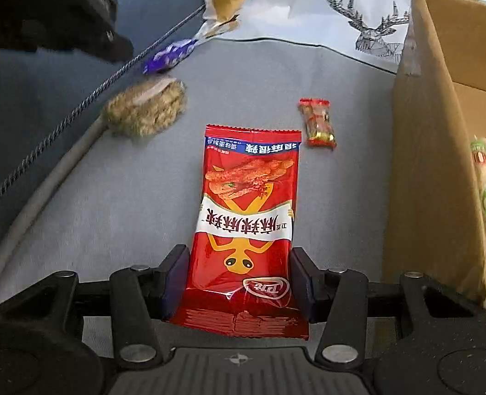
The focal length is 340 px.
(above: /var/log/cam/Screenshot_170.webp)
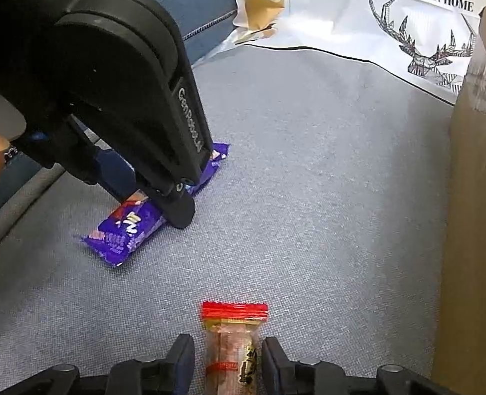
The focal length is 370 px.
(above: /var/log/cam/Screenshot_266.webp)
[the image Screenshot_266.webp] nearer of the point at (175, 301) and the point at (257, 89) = The point at (175, 301).
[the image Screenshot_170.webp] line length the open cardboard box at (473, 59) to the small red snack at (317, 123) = 21 centimetres.
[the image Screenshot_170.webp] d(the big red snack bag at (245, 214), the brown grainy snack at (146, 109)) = 21 centimetres.
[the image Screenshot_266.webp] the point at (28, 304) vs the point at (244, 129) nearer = The point at (28, 304).
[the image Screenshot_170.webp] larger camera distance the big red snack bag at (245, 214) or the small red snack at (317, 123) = The small red snack.
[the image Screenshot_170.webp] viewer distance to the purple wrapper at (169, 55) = 39 centimetres.
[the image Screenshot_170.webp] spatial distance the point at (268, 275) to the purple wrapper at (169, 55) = 34 centimetres.
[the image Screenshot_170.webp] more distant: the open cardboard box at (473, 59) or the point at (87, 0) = The open cardboard box at (473, 59).
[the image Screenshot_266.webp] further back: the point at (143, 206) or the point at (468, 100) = The point at (468, 100).
